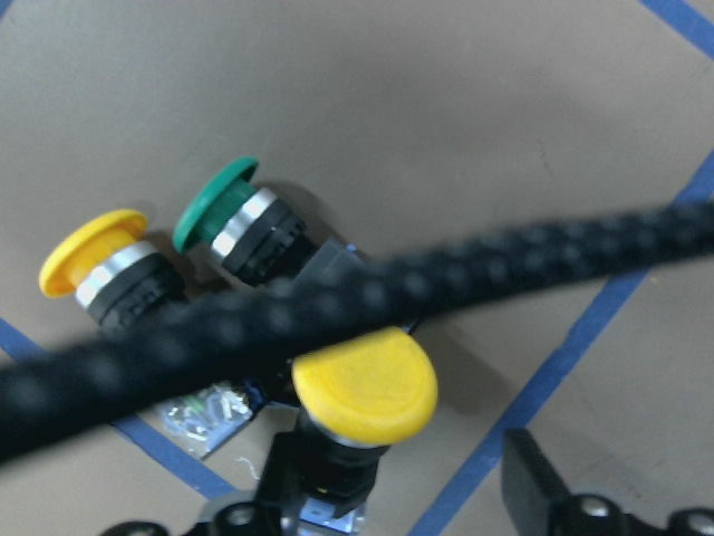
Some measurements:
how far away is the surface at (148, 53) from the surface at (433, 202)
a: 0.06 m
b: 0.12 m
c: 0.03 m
b

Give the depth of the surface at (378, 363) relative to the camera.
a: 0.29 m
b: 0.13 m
b

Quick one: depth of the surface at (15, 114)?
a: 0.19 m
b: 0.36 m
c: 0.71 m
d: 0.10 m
a

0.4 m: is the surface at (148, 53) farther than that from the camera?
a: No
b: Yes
a

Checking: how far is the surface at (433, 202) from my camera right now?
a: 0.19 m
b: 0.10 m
a

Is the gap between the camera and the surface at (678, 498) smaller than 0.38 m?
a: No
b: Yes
b

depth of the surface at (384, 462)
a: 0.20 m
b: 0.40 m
a

